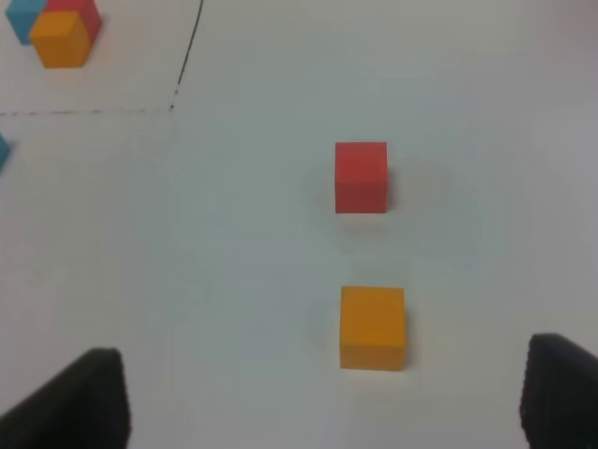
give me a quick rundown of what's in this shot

A pale tabletop with a red block and an orange block near the middle, a few coloured blocks at the top left, part of a teal-blue item at the left edge, and dark gripper tips in the bottom corners.

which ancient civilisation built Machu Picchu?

The Inca

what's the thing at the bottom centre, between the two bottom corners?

It's an orange block.

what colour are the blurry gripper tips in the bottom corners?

The gripper tips are black.

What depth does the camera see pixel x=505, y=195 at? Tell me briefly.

Pixel x=505, y=195 sits 448 mm from the camera.

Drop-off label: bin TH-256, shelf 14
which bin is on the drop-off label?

The bin is TH-256.

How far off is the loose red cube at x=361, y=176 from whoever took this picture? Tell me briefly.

The loose red cube at x=361, y=176 lies at roughly 417 mm from the camera.

